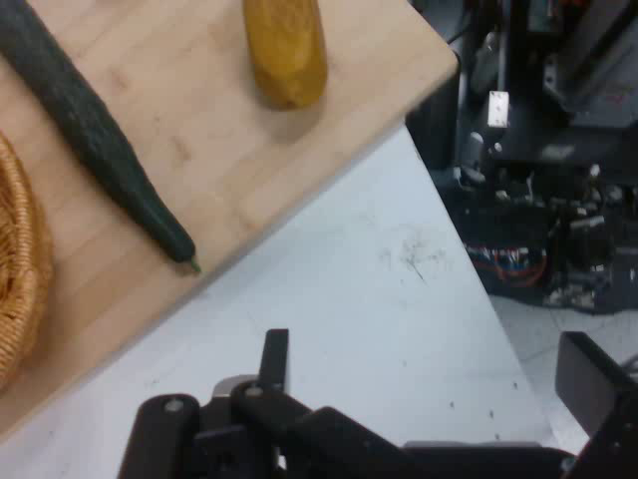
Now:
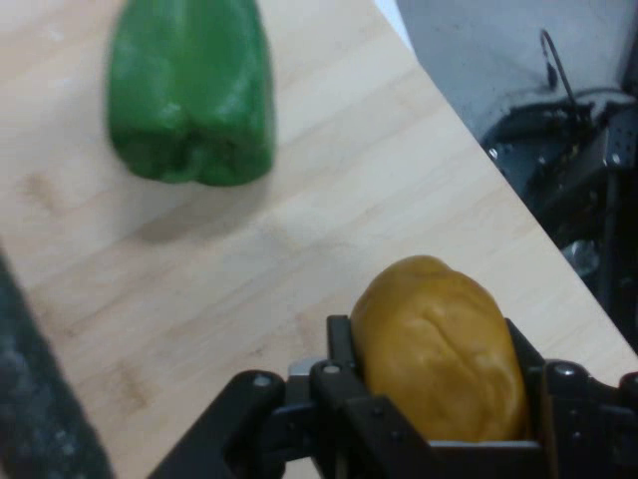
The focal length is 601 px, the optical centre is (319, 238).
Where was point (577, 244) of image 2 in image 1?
[490, 36]
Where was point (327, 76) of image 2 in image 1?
out of view
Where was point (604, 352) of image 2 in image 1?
[399, 20]
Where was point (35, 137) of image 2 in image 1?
out of view
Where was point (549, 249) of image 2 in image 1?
out of view
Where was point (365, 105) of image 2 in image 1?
out of view
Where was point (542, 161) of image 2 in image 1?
out of view
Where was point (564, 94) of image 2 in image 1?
out of view
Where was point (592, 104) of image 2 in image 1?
out of view
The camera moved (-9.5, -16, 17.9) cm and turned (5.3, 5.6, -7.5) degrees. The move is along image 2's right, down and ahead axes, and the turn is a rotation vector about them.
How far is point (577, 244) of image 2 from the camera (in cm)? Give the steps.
Same point in image 1: (490, 36)
Lens distortion: small
With the camera's turn undone = (490, 36) rotated by (-5.3, -5.6, 7.5) degrees = (445, 119)
Shift in x = 445 - 577 = -132 px
Pixels from centre = 445 - 319 = 126 px
Depth = (focal length * move right - pixels from centre * move ahead) / shift = (601 * (-9.5) - 126 * 17.9) / (-132) = (-5709.5 - 2255.4) / (-132) = -7964.9 / (-132) = 60.3 cm
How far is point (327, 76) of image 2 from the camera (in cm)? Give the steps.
Same point in image 1: out of view, so can't triangulate
Estimated depth ~ 29.3 cm
